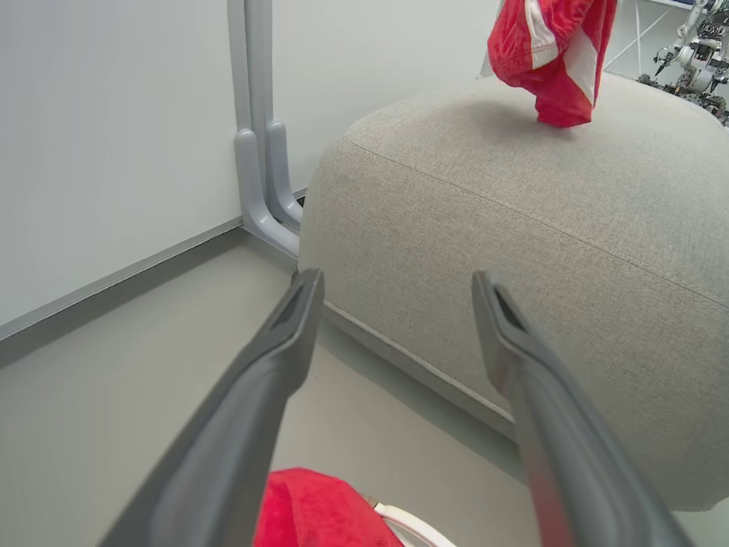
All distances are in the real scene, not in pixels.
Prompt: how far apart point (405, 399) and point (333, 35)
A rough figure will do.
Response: 64 centimetres

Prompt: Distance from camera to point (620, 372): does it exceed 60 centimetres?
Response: no

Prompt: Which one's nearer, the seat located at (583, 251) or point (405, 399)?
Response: I'd say the seat located at (583, 251).

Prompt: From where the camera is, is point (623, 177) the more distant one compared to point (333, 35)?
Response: no

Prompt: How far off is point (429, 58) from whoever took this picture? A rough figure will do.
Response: Roughly 95 centimetres from the viewpoint.

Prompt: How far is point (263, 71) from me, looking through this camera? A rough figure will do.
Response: It's roughly 59 centimetres from the lens.

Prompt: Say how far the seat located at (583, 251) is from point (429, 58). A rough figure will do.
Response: I'd say 85 centimetres.

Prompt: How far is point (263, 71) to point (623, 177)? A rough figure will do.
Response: Approximately 53 centimetres.

